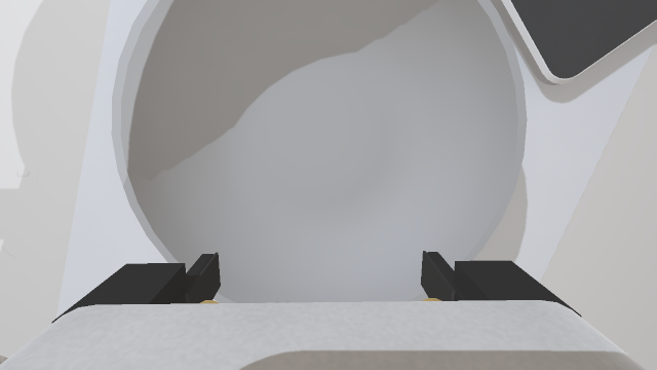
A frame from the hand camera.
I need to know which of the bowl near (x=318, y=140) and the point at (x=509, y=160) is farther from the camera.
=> the bowl near (x=318, y=140)
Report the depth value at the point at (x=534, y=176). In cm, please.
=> 15.1 cm
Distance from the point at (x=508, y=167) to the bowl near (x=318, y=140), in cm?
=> 7.3 cm
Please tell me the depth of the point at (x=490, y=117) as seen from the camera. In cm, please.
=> 12.1 cm
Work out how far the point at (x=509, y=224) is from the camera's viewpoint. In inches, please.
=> 6.1 in
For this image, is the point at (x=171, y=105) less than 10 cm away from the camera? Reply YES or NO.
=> NO
